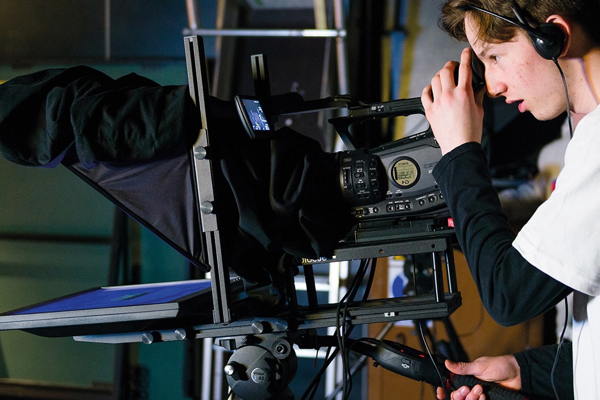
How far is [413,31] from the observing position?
2682 mm

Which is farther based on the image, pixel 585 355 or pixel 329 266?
pixel 329 266

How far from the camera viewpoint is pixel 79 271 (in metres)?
2.85

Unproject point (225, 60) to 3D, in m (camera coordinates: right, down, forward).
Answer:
(-0.27, -0.50, 2.59)

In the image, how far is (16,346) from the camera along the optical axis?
2915mm

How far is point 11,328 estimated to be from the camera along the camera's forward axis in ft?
3.32

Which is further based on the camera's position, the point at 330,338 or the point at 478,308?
the point at 478,308

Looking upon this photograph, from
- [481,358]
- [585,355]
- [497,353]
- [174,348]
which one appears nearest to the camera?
[585,355]

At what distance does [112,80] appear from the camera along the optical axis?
1060mm

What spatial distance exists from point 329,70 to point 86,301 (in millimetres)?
1599

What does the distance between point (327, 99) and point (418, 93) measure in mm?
1635

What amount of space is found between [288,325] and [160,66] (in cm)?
184

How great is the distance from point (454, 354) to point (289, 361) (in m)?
1.09

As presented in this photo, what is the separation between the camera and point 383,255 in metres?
1.05

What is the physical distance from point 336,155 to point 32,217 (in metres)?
2.18

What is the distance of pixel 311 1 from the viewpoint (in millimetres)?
2637

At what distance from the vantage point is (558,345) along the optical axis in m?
1.05

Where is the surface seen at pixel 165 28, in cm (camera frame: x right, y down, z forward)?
(-55, -70, 294)

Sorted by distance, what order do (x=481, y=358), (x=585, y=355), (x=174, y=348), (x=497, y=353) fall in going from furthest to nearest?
(x=174, y=348), (x=497, y=353), (x=481, y=358), (x=585, y=355)

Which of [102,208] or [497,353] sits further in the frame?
[102,208]

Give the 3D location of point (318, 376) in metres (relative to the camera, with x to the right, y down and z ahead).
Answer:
(0.03, 0.28, 1.12)

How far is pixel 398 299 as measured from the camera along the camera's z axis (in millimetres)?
1112

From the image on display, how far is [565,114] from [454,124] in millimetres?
1628
